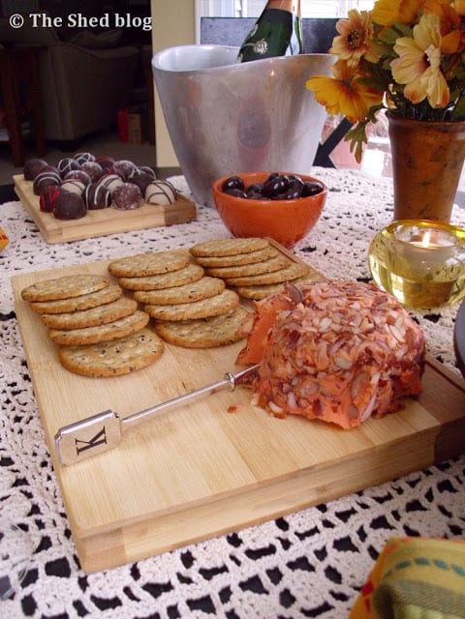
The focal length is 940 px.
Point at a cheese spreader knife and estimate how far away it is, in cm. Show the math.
Pixel: (114, 425)
Edges: (56, 450), (256, 368)
Apparent size = sqrt((256 - 56)^2 + (450 - 368)^2) = 216 px
Physical size: about 13.7 cm
Depth = focal length * physical size / apparent size = 940 * 13.7 / 216 = 59.6 cm
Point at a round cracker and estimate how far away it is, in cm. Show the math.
Pixel: (113, 355)
Edges: (62, 364), (164, 346)
Apparent size = sqrt((164 - 62)^2 + (364 - 346)^2) = 104 px
Physical size: about 7.5 cm
Depth = focal length * physical size / apparent size = 940 * 7.5 / 104 = 67.8 cm
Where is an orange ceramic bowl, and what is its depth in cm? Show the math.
Pixel: (268, 212)
Edges: (215, 204), (319, 217)
Apparent size = sqrt((319 - 215)^2 + (217 - 204)^2) = 105 px
Physical size: about 9.6 cm
Depth = focal length * physical size / apparent size = 940 * 9.6 / 105 = 85.9 cm
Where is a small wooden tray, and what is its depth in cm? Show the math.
Pixel: (102, 217)
Edges: (30, 213), (193, 219)
Apparent size = sqrt((193 - 30)^2 + (219 - 213)^2) = 163 px
Physical size: about 16.5 cm
Depth = focal length * physical size / apparent size = 940 * 16.5 / 163 = 95.2 cm
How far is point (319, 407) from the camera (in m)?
0.625
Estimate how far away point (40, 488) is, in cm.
61.4
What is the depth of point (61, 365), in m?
0.683
